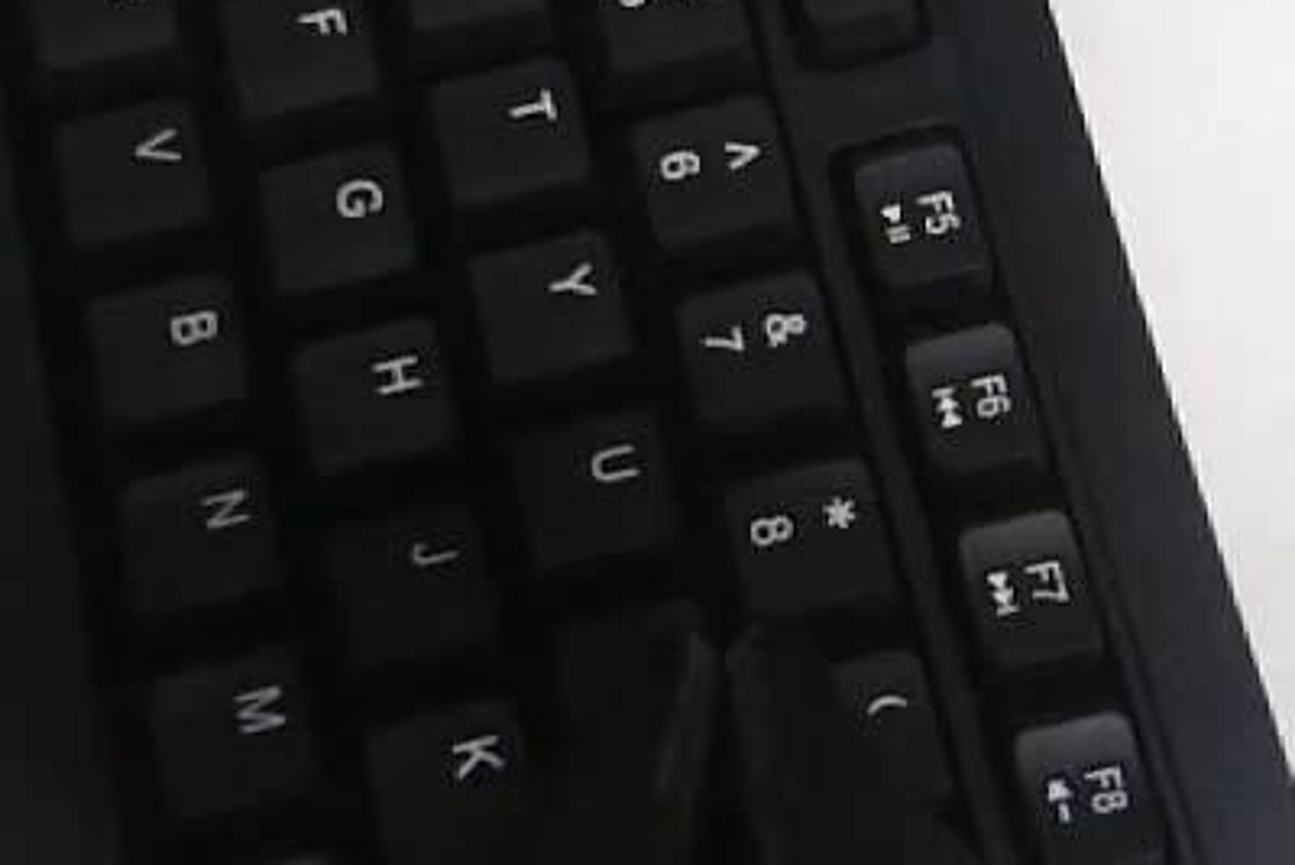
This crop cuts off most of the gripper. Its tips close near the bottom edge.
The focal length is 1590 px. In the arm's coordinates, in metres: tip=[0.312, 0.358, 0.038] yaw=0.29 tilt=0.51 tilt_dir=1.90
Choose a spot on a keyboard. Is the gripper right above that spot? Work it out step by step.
Keyboard: at (380, 189)
Going straight down, the gripper lands at: (713, 793)
Gap right in the image ≈ -0.035 m
Gap up in the image ≈ 0.058 m
Image right, in the arm's axes = (cos(yaw), sin(yaw)) = (cos(0.29), sin(0.29)) = (0.958, 0.286)
Image up, in the arm's axes = (-sin(yaw), cos(yaw)) = (-0.286, 0.958)
Move = gap right * image right + gap up * image up = -0.035 * (0.958, 0.286) + 0.058 * (-0.286, 0.958) = (-0.050, 0.046) m
Target = tip + move = (0.312, 0.358) + (-0.050, 0.046) = (0.262, 0.404) m
Distance to move = sqrt((-0.050)^2 + 0.046^2) = 0.068 m
Lined up (within 0.02 m)? 0.068 >= 0.02, so no
